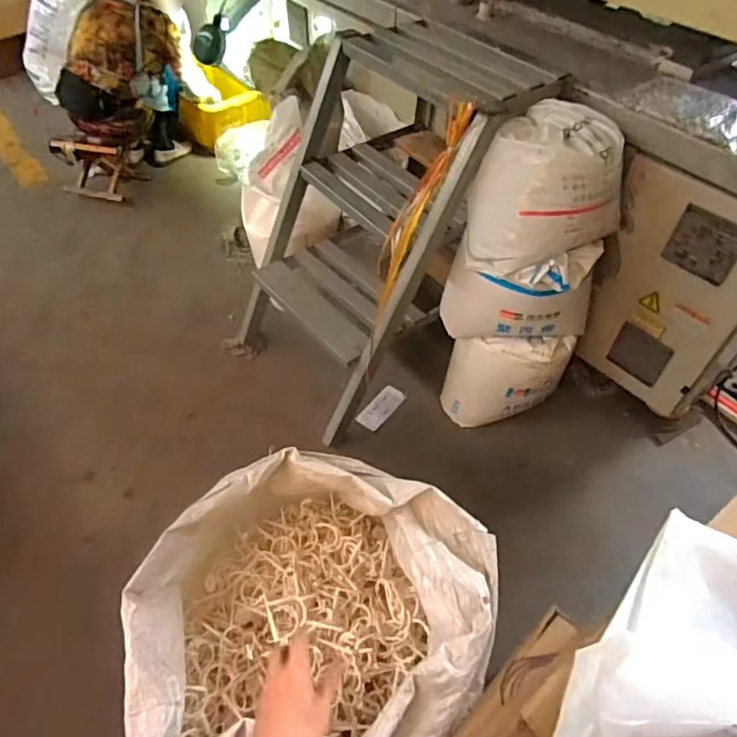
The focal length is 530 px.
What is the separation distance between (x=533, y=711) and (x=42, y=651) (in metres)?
1.26

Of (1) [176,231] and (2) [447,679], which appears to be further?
(1) [176,231]

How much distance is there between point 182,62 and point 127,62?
22.4 cm

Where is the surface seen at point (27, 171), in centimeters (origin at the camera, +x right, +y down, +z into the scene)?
(-123.8, -71.2, 194.6)

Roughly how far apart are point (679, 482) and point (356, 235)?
1.55m

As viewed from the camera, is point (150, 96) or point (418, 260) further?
point (150, 96)

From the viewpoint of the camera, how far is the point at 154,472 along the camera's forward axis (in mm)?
1574

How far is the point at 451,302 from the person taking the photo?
5.120 feet

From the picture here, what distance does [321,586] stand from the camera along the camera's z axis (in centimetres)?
113.3

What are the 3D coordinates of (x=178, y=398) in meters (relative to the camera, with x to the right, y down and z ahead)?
(-0.714, 0.113, 2.011)

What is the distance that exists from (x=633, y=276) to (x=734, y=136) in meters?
0.46

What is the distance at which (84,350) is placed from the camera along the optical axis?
186.5 centimetres

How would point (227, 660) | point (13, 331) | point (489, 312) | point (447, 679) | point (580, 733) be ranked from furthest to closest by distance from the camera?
1. point (13, 331)
2. point (489, 312)
3. point (227, 660)
4. point (447, 679)
5. point (580, 733)

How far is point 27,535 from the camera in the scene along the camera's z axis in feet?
4.71

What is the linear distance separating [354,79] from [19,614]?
5.723 ft

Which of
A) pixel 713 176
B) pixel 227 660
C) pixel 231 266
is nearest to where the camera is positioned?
pixel 227 660

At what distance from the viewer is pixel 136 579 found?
3.016 ft

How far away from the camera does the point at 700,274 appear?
4.640 ft

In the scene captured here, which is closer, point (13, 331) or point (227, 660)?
point (227, 660)

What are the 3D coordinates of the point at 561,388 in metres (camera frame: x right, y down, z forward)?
(0.715, 0.074, 1.975)

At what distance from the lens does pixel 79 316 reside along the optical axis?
1.86 meters

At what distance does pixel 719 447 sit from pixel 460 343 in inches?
49.78

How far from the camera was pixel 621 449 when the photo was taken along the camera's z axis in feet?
6.68
